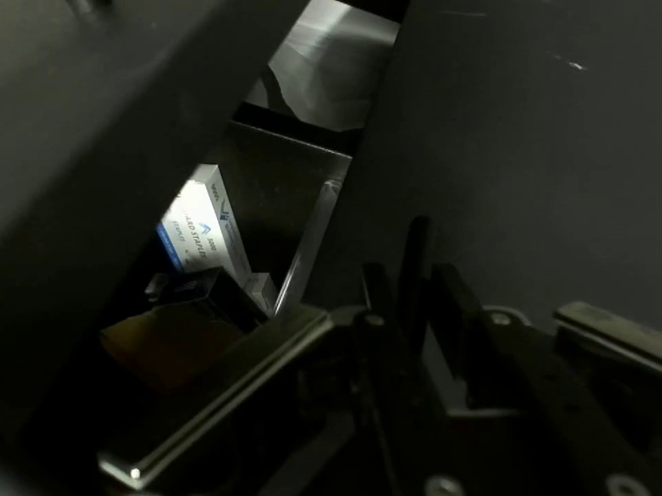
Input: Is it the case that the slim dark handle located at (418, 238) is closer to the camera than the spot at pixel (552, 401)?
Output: No
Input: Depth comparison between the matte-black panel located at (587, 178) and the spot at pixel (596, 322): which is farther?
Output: The matte-black panel located at (587, 178)
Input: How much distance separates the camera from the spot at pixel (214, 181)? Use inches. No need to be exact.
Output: 14 in
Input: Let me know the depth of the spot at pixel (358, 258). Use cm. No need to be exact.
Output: 21 cm
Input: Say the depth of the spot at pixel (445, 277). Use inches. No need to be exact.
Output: 6 in
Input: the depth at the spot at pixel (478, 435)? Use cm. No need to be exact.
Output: 9 cm
